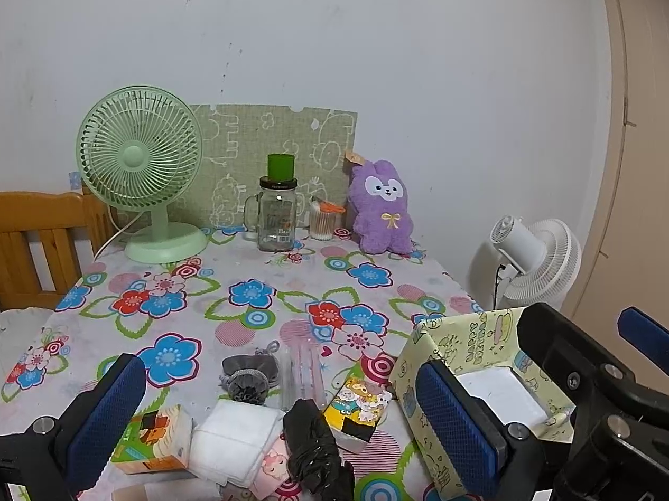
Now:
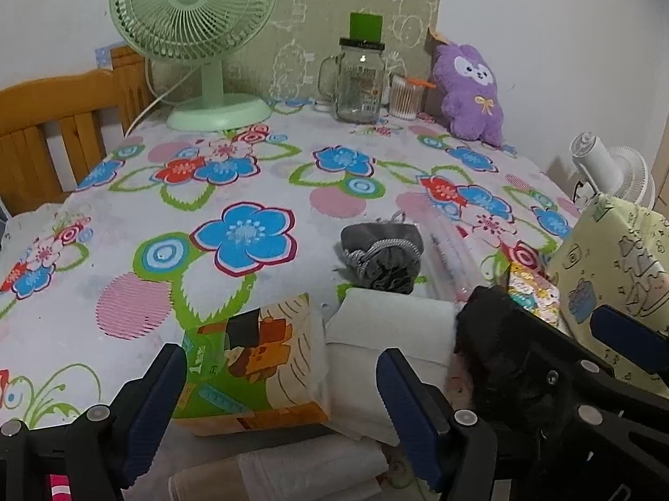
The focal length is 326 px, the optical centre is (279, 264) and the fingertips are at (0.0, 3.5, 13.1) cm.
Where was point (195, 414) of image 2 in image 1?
[122, 460]
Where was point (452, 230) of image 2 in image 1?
[317, 351]
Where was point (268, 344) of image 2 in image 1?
[158, 428]
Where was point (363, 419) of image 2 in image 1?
[207, 470]
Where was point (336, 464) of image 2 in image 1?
[192, 492]
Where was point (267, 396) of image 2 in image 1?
[153, 452]
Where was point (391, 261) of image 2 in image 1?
[243, 383]
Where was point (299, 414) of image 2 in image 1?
[168, 461]
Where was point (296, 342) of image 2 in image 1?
[169, 428]
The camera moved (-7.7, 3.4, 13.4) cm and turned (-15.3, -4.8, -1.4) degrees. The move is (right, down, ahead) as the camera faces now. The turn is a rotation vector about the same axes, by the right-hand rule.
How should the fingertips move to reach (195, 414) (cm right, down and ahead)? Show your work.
Same point in image 1: (122, 460)
Lens distortion: too large to triangulate
Depth ≈ 12.2 cm
Right of the camera ≈ -3.5 cm
Down from the camera ≈ 6.2 cm
From the fingertips = (right, down, depth) − fingertips = (-3.5, 6.2, 12.2) − (0.0, 3.5, 13.1) = (-3.5, 2.7, -0.9) cm
Between the fingers? no
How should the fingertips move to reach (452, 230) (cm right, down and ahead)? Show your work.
Same point in image 1: (317, 351)
Lens distortion: too large to triangulate
Depth ≈ 25.6 cm
Right of the camera ≈ 15.2 cm
Down from the camera ≈ -3.0 cm
From the fingertips = (right, down, depth) − fingertips = (15.2, -3.0, 25.6) − (0.0, 3.5, 13.1) = (15.2, -6.5, 12.5) cm
Between the fingers? no
